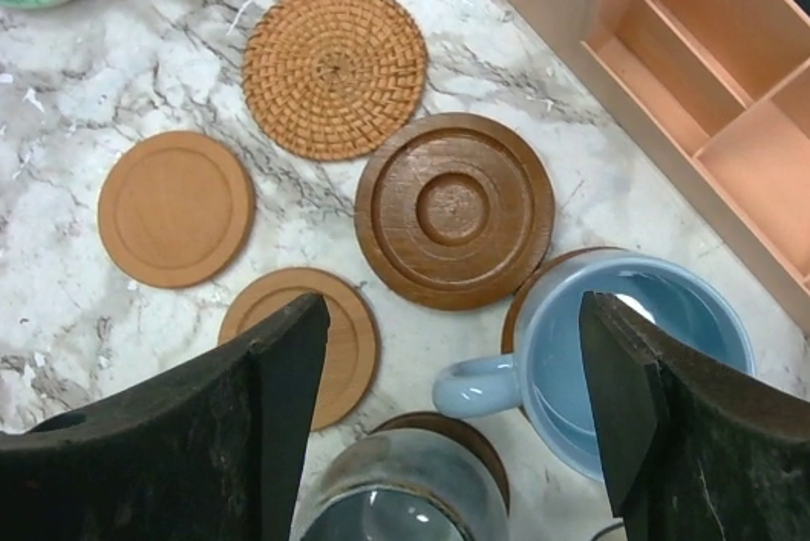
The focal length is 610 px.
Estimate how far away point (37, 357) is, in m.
0.34
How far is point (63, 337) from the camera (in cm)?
34.1
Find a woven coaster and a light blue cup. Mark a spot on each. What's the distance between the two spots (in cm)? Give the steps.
Woven coaster: pixel (336, 54), depth ≈ 34.7 cm
Light blue cup: pixel (475, 380), depth ≈ 25.1 cm
Gap in the image plane ≈ 18.3 cm
Depth gap = 34.7 - 25.1 = 9.6 cm
Distance = √(gap in the image plane² + depth gap²) = √(18.3² + 9.6²) = 20.7 cm
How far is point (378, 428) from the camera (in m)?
0.32
